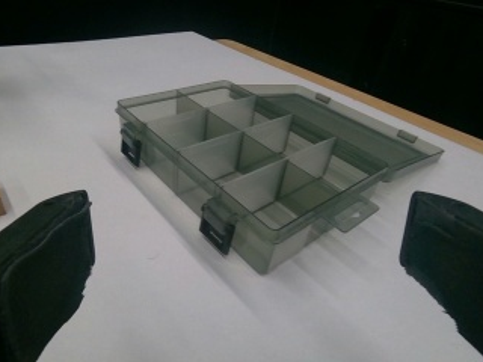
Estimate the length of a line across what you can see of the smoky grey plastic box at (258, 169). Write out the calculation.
True span: about 21.4 cm
Opposite edges: (118, 108), (366, 216)
Apparent span = sqrt((366 - 118)^2 + (216 - 108)^2) = 270 px
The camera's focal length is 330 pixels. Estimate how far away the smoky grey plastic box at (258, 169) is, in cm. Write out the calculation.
Distance from the camera = focal length * true span / apparent span = 330 * 21.4 / 270 = 26.2 cm
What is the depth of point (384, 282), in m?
0.210
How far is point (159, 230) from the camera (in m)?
0.229
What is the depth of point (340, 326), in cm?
18.2
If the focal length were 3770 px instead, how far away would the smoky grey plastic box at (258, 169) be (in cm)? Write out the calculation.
Distance from the camera = focal length * true span / apparent span = 3770 * 21.4 / 270 = 298.8 cm
